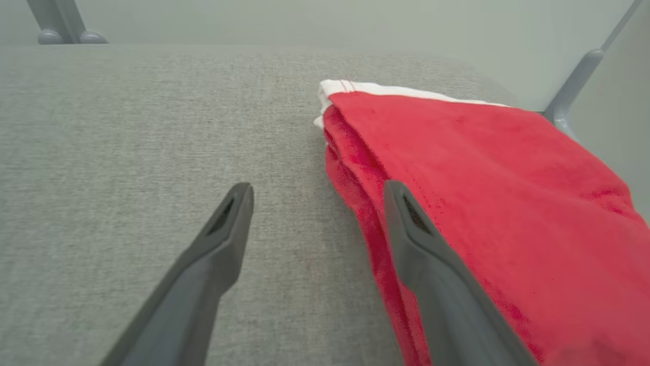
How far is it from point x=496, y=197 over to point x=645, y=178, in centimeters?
100.3cm
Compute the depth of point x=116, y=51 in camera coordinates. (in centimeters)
24.4cm
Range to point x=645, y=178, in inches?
32.8in
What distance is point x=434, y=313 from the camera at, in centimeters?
7.5cm
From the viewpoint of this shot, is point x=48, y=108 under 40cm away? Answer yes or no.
yes
